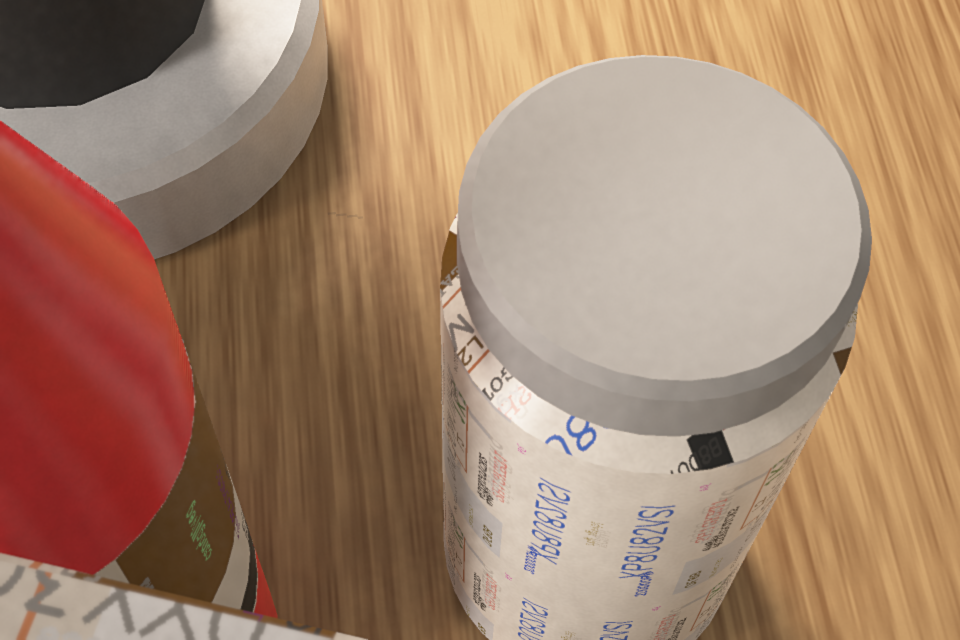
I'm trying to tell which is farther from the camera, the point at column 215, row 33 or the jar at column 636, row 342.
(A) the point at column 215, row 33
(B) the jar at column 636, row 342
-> (A)
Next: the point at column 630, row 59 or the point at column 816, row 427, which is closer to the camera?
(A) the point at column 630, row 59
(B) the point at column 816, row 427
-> (A)
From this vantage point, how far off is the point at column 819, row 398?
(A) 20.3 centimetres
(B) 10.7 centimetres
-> (A)
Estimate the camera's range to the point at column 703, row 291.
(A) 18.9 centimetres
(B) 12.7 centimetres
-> (A)
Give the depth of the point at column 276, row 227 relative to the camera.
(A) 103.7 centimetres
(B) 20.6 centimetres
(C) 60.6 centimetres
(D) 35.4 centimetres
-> (D)
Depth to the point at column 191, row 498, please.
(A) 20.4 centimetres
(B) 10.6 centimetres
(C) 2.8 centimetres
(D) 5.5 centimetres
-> (A)
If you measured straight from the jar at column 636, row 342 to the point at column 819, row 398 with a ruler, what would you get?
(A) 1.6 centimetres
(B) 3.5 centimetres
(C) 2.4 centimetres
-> (B)
